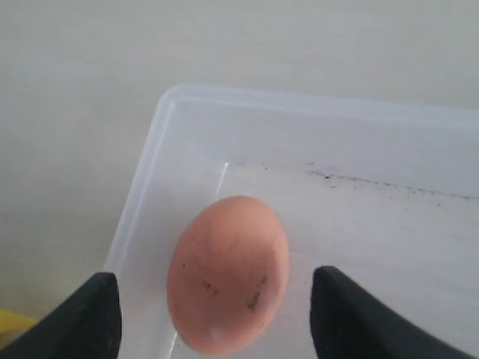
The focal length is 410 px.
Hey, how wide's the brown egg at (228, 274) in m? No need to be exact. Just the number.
0.04
